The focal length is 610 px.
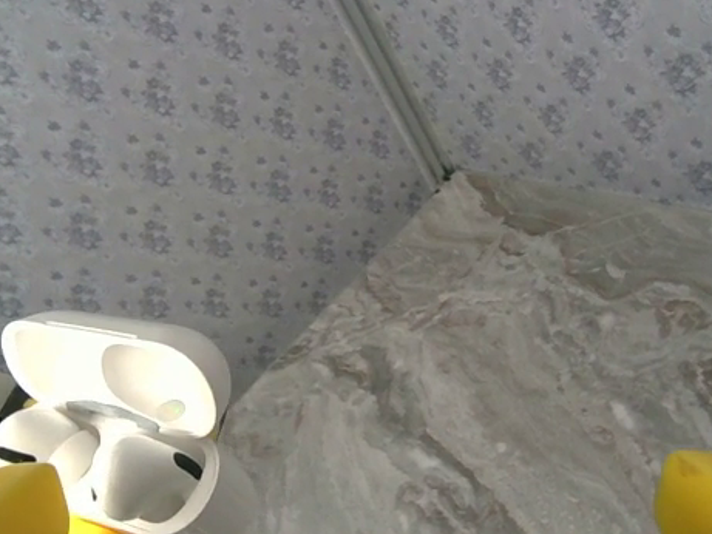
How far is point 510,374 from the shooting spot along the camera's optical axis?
631mm

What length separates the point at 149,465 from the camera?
11.6 centimetres

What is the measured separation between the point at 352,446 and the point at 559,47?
0.494 meters

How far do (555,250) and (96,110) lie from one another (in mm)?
564

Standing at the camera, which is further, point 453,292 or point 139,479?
point 453,292

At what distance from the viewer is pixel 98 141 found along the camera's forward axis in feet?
2.290

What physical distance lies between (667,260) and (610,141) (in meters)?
0.157

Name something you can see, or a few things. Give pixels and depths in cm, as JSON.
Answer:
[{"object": "open case", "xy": [121, 465], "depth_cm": 11.5}, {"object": "bud", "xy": [31, 445], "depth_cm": 12.3}]

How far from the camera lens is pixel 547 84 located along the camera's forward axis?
706mm

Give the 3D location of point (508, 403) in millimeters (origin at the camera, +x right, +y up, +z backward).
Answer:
(154, -137, -608)

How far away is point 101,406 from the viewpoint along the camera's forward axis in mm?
128

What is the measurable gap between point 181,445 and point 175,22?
704 mm

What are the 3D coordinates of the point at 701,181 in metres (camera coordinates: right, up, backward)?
(0.375, 0.093, -0.648)

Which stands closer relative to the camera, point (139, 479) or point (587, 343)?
point (139, 479)

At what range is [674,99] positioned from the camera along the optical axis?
1.959 ft

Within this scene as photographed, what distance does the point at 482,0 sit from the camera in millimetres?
681

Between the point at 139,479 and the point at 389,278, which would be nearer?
the point at 139,479

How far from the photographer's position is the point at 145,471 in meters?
0.116
